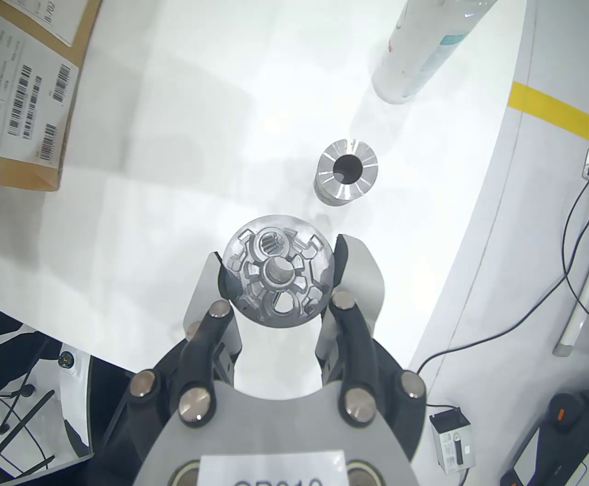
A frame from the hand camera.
- Could you check if the surface at [89, 404] is closer to the camera than 350 mm? (Y/N)
- N
- Is the short metal cylinder at [347, 171] nearer to the point the photo was taken from than the surface at [457, 167]? (Y/N)
- Y
- Give me the range from the camera to the white bottle at [428, 46]. Give it in mm. Roughly is fine.
- 110 mm
- How far is it from the white bottle at [428, 46] over to the surface at [248, 334]? Give it in mm. Roughly is fine.
- 245 mm
- Tell me the distance between the surface at [89, 404] and the short metal cylinder at [347, 171]. Give it in mm. Roughly is fine.
- 879 mm
- What's the depth of the surface at [223, 96] in this frame? Give it in mm. Roughly is fine.
- 184 mm
- the depth at the surface at [296, 6]? Give it in mm. Roughly is fine.
- 170 mm
- Give an estimate of the distance between the surface at [457, 167] and the surface at [223, 96]. Give it in mm. Roughly is fine.
- 203 mm
